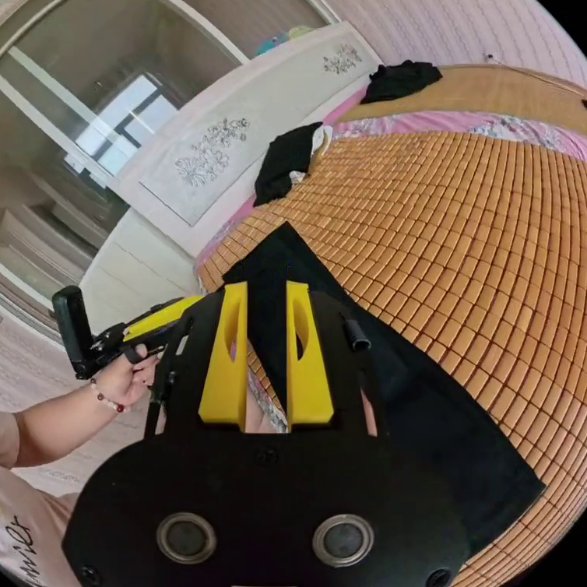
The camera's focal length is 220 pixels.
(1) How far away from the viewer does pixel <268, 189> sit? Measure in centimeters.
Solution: 83 centimeters or so.
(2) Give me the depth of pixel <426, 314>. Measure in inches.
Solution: Somewhere near 12 inches.
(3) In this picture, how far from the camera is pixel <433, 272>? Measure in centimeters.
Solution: Maybe 32 centimeters.
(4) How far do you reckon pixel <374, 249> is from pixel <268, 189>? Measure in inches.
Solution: Roughly 24 inches in a straight line.
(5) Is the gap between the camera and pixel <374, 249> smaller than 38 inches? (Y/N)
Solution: Y.
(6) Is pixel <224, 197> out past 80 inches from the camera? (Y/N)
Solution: N.
